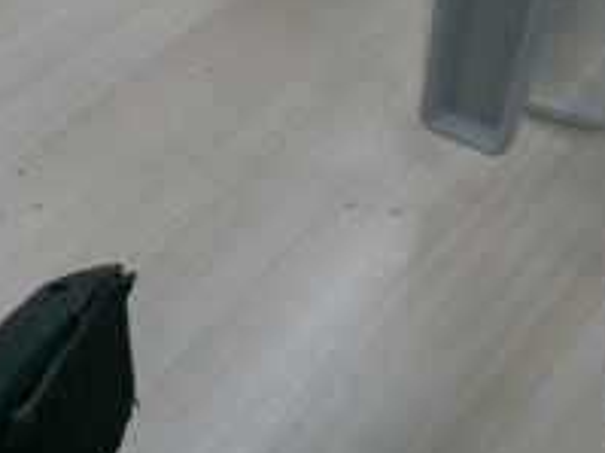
[request] What distance is the spot at pixel (110, 433) from the camera at?
[reply] The spot at pixel (110, 433) is at a depth of 3.5 in.
[request] distance camera the spot at pixel (585, 241)
[reply] From the viewpoint of this photo, the spot at pixel (585, 241) is 6.2 in away.
[request] Give me the range from the camera to the spot at pixel (120, 159).
[reply] From where the picture was taken, the spot at pixel (120, 159) is about 7.2 in away.
